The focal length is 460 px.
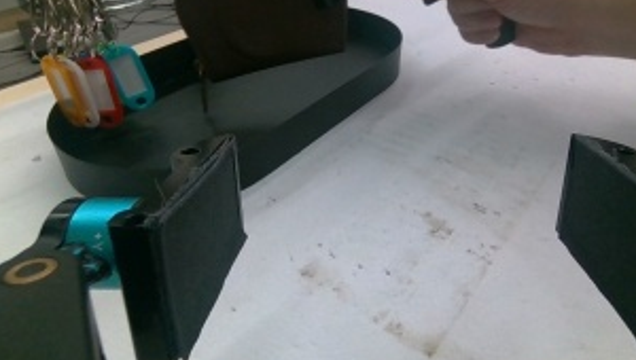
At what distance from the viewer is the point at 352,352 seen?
198 millimetres

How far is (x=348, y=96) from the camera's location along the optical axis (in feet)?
1.093

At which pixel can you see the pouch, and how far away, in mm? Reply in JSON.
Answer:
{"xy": [259, 5], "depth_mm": 296}

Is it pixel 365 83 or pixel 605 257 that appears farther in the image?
pixel 365 83

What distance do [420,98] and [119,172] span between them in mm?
227

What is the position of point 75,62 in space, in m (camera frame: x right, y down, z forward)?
(-0.147, -0.072, 0.291)

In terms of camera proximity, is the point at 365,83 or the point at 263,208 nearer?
the point at 263,208

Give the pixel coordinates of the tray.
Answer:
(283, 113)

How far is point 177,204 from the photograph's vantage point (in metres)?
0.077

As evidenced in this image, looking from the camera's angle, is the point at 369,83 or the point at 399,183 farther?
the point at 369,83

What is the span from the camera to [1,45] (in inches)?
80.80

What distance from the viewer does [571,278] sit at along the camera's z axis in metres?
0.220

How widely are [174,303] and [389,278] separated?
0.537 feet

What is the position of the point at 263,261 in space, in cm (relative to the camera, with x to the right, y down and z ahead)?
(-2.7, 4.1, 24.0)

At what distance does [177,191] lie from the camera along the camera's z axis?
0.267 ft

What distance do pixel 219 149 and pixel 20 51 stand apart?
2.325 m

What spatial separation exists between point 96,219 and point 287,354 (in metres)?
0.136

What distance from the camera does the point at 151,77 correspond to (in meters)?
0.372

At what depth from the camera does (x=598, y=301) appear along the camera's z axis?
0.209 meters

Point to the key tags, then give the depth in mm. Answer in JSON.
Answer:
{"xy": [96, 85], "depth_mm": 301}
